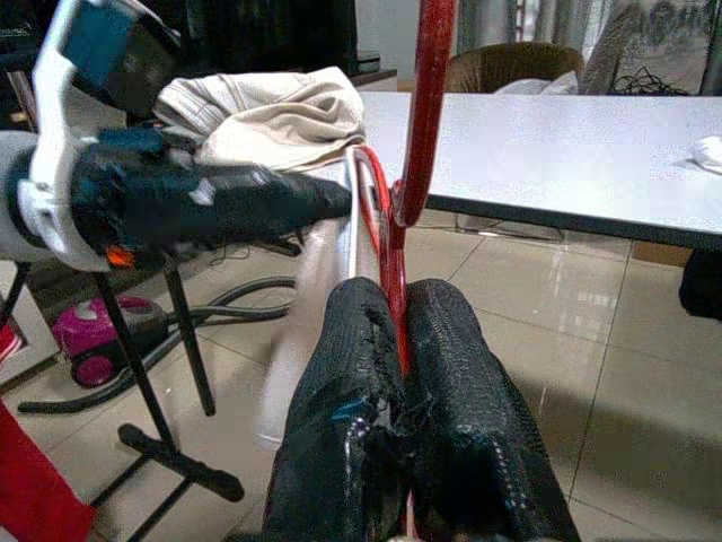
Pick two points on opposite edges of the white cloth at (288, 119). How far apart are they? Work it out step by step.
Physical size ≈ 31.7 cm
Edge pixels: (182, 126), (362, 115)
Size in the image = √((362 − 182)² + (126 − 115)²) = 180 px
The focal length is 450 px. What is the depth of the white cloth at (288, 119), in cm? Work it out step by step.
Distance from the camera = focal length × physical size / size in the image = 450 × 31.7 / 180 = 79.2 cm
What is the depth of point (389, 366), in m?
0.066
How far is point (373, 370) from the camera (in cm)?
6.3
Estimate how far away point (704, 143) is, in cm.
53.3
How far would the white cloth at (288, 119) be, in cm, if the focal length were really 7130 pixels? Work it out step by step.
Distance from the camera = focal length × physical size / size in the image = 7130 × 31.7 / 180 = 1255.7 cm
